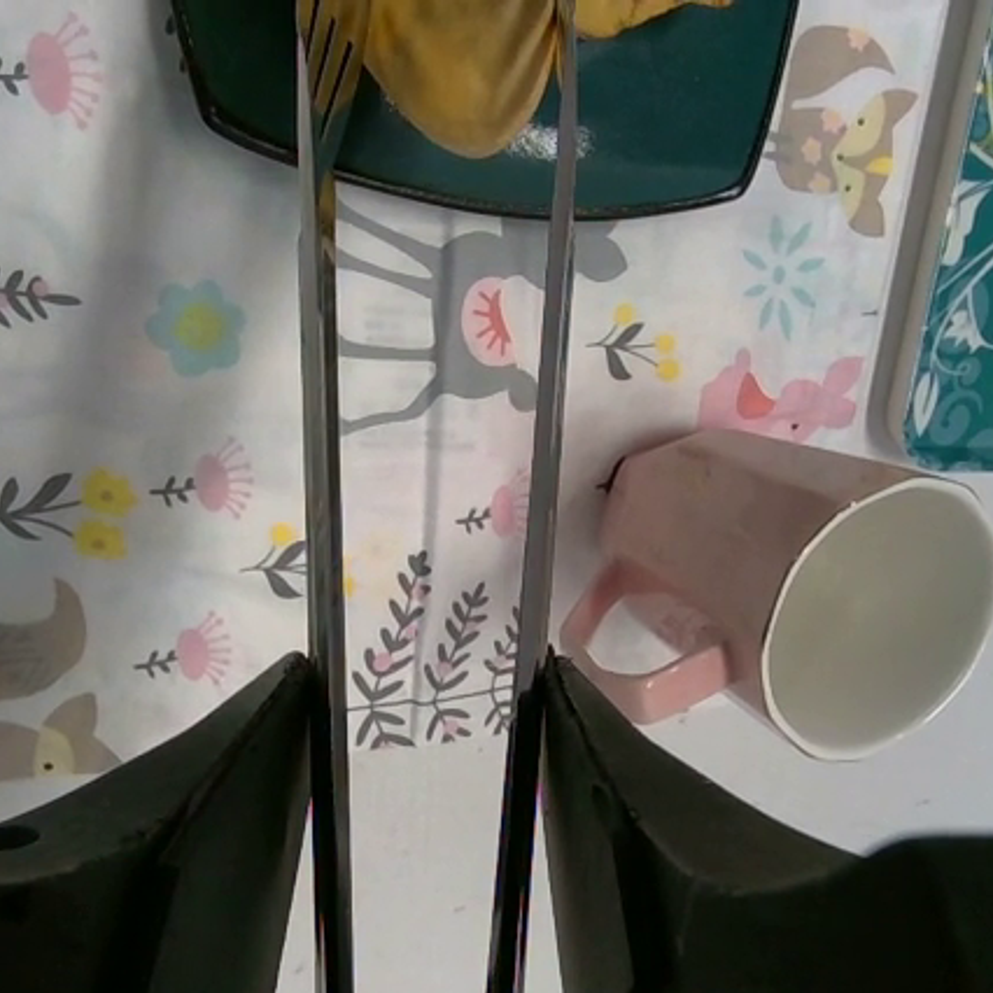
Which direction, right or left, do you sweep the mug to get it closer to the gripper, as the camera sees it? Left.
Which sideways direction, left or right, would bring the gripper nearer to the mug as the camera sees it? Right.
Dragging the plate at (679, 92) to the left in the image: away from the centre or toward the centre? Toward the centre.
